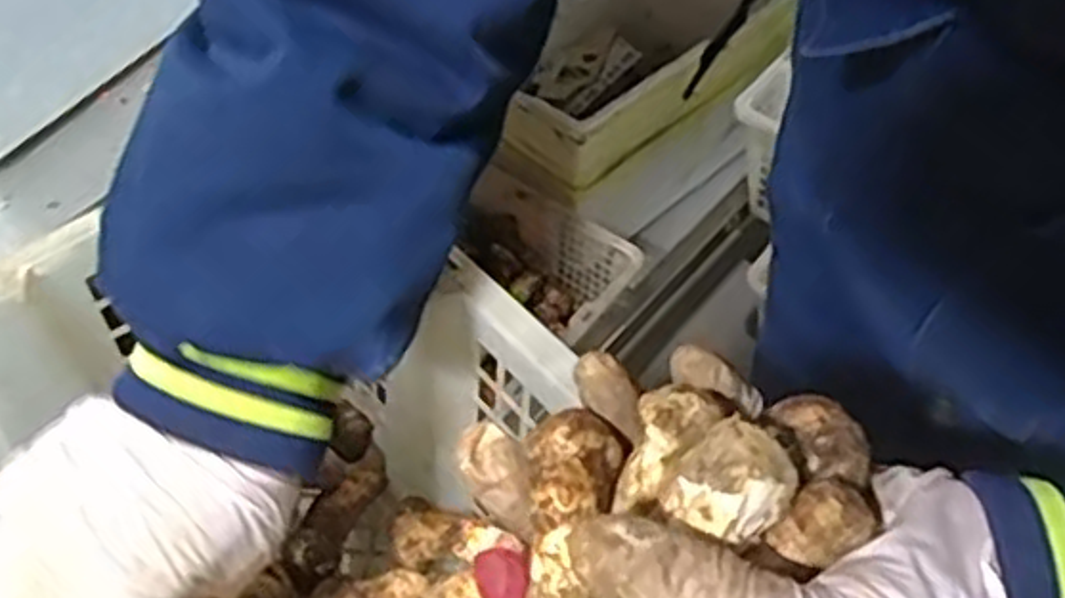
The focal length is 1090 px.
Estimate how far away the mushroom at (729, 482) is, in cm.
27.0
